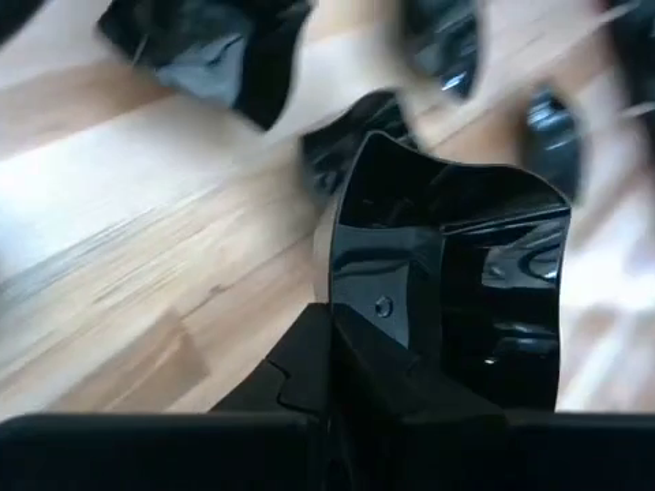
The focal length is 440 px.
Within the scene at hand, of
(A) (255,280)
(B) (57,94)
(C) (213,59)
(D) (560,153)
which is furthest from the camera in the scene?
(D) (560,153)

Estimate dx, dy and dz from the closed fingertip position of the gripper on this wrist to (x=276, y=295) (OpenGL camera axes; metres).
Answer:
(-0.030, -0.008, -0.137)

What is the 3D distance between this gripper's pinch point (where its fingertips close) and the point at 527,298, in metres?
0.08

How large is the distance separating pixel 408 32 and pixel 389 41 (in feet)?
0.06

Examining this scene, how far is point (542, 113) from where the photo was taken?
15.15 inches

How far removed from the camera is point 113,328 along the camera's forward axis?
7.66 inches

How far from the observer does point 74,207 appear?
0.617 feet

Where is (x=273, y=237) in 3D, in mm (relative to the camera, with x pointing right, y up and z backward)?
(-31, 4, -248)

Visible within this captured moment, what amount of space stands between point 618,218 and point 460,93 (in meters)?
0.29

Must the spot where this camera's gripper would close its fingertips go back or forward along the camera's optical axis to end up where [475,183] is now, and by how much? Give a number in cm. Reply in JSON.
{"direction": "forward", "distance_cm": 4.4}

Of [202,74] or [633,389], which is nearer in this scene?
[202,74]

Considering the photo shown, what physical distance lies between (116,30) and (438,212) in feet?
0.49

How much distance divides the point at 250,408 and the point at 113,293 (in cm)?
16.4

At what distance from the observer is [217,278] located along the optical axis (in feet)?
0.74

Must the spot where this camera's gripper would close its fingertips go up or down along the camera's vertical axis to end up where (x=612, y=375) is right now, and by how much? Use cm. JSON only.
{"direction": "down", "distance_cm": 11.2}

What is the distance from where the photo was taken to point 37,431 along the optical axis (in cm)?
3.3

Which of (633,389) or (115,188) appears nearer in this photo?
(115,188)

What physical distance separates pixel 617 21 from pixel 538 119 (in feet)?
0.76

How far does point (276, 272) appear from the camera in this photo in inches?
9.76

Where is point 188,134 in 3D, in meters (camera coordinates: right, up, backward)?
(-0.072, 0.057, -0.223)

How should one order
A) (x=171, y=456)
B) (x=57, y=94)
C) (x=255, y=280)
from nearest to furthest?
(x=171, y=456)
(x=57, y=94)
(x=255, y=280)

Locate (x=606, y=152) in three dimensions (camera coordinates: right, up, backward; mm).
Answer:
(293, 99, -491)

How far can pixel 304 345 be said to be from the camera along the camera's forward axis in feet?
0.26

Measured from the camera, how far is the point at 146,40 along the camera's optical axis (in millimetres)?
186

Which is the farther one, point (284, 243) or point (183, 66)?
point (284, 243)

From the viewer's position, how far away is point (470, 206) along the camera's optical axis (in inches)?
6.12

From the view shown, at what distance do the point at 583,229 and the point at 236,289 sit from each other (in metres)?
0.37
